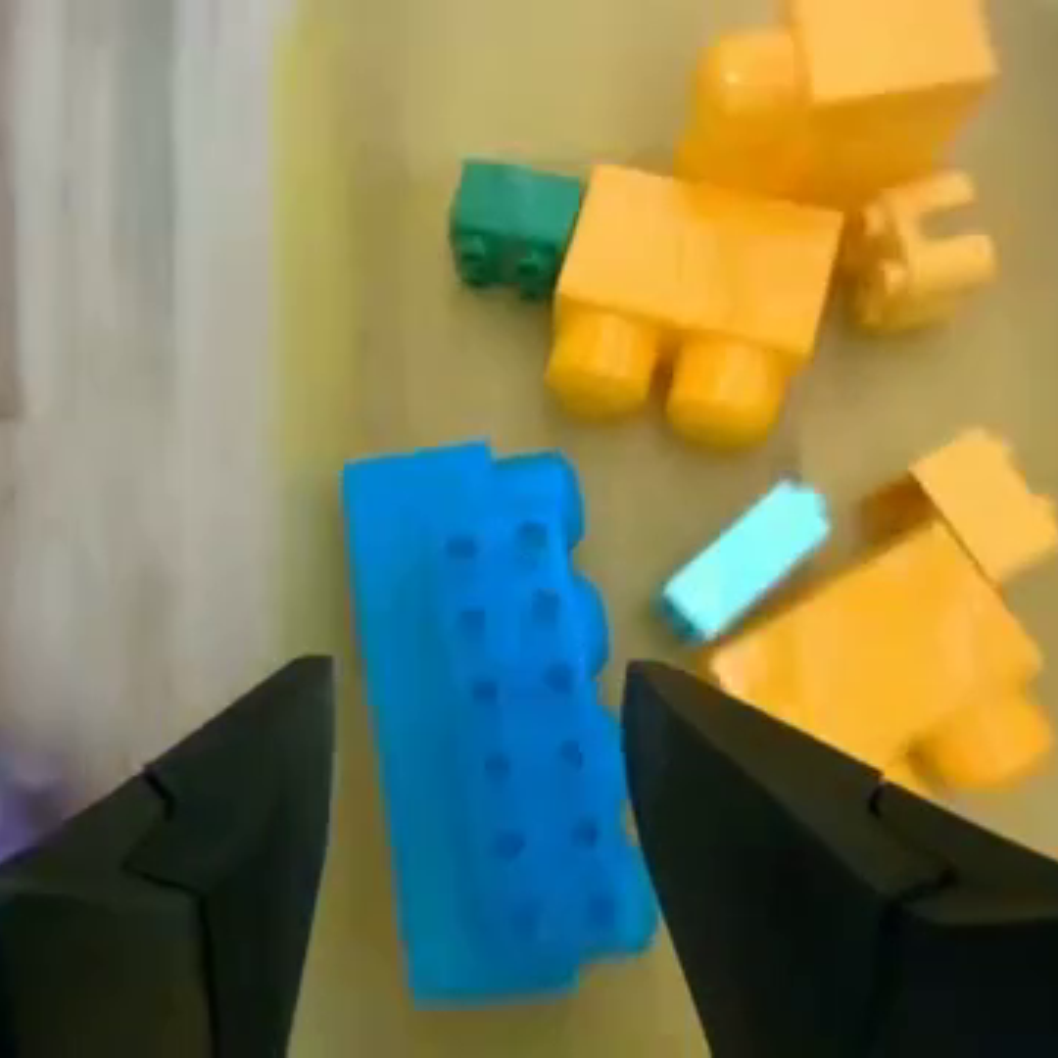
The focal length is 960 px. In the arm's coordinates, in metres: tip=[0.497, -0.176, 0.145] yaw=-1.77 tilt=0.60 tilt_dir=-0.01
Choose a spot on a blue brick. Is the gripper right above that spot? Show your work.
Blue brick: pixel (498, 706)
Spot straight below the gripper: (499, 723)
Offset right in the picture ≈ 0.000 m
Offset up in the picture ≈ 0.004 m
Picture right, in the arm's axes = (cos(yaw), sin(yaw)) = (cos(-1.77), sin(-1.77)) = (-0.198, -0.980)
Picture up, in the arm's axes = (-sin(yaw), cos(yaw)) = (0.980, -0.198)
Move = offset right × picture right + offset up × picture up = 0.000 × (-0.198, -0.980) + 0.004 × (0.980, -0.198) = (0.004, -0.001) m
New position = tip + move = (0.497, -0.176) + (0.004, -0.001) = (0.501, -0.177) m
Distance to move = √(0.004² + (-0.001)²) = 0.004 m
Lined up (within 0.02 m)? 0.004 < 0.02, so yes
